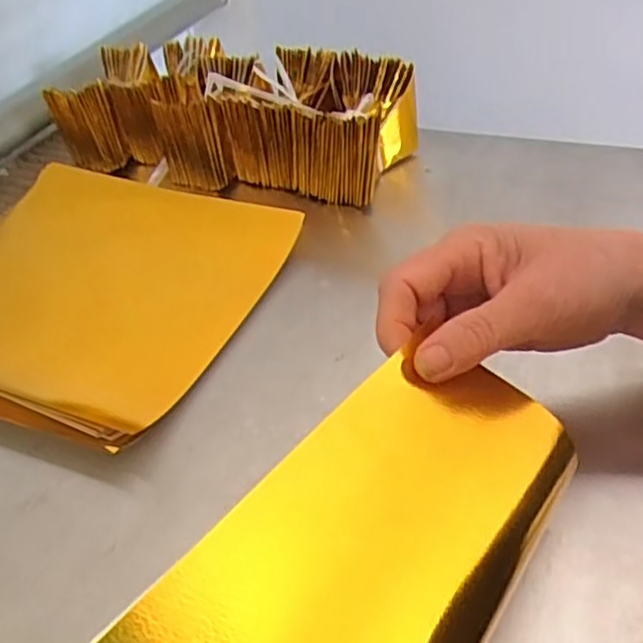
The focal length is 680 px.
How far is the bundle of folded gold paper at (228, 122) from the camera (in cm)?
58.0
